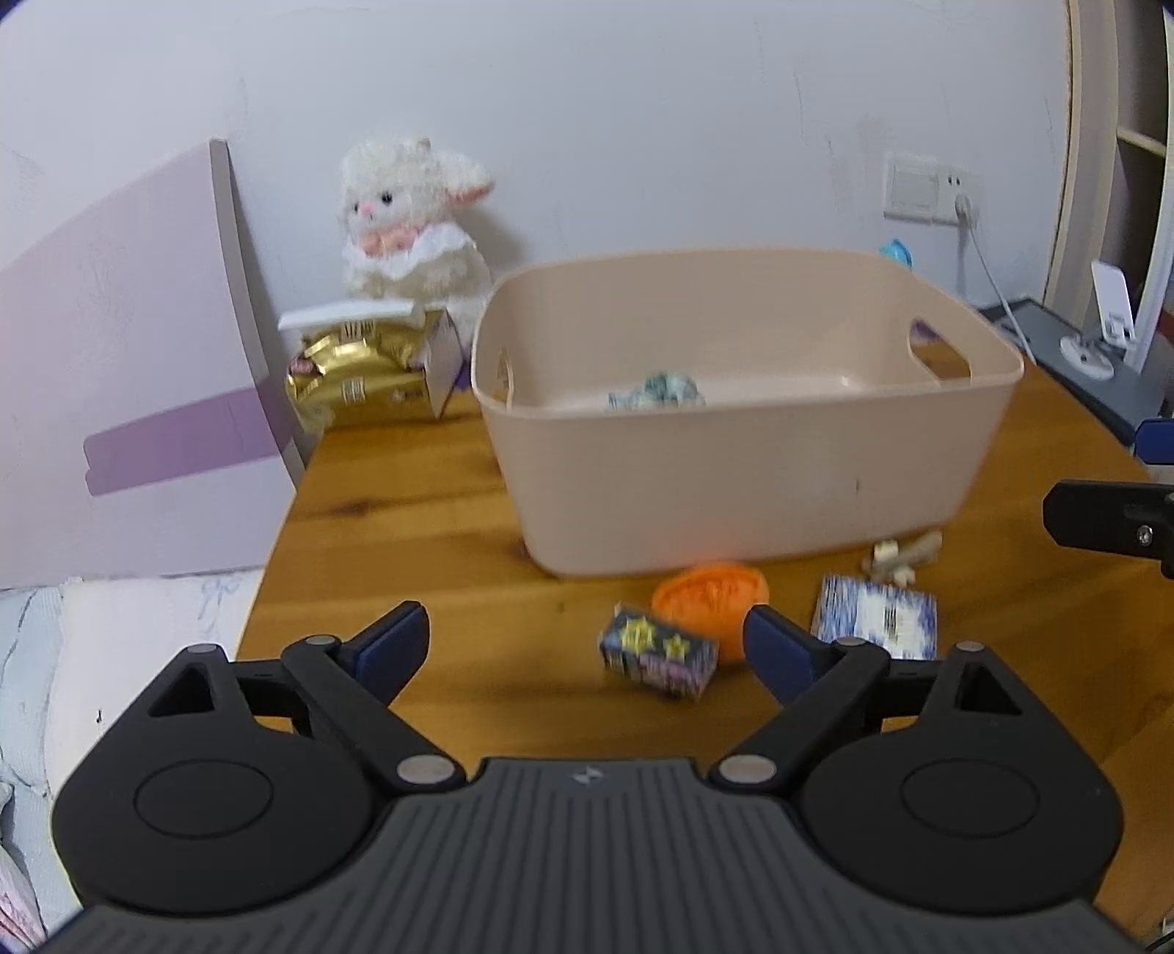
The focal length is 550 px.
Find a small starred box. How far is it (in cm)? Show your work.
Location: (662, 657)
Edge pixels: (603, 632), (711, 676)
Size in the image = √((711 - 603)² + (676 - 632)²) = 117 px
Real size ≈ 5.3 cm
Depth = focal length · real size / size in the image = 550 · 5.3 / 117 = 24.9 cm
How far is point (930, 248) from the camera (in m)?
0.605
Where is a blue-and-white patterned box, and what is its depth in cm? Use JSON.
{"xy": [894, 617], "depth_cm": 22.8}
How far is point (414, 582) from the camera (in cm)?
30.6
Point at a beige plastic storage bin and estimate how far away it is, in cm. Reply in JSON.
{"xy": [825, 439], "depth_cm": 21.7}
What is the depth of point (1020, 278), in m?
0.635
